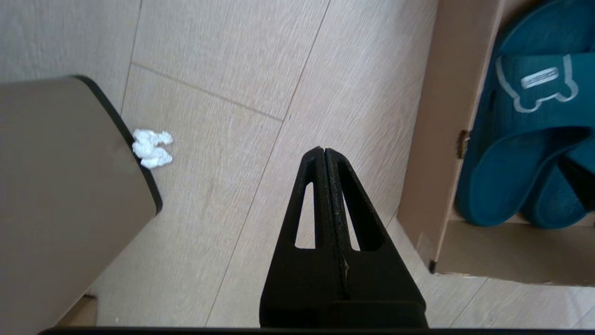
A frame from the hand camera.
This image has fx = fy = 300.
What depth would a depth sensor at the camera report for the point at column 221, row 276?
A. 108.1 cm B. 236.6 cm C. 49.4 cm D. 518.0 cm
C.

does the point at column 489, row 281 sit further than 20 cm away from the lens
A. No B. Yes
B.

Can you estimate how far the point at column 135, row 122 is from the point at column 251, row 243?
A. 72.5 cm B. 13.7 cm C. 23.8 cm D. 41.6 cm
C.

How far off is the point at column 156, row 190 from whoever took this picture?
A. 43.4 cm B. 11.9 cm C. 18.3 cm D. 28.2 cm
A.

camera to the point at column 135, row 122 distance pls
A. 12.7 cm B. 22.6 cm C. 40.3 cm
C.

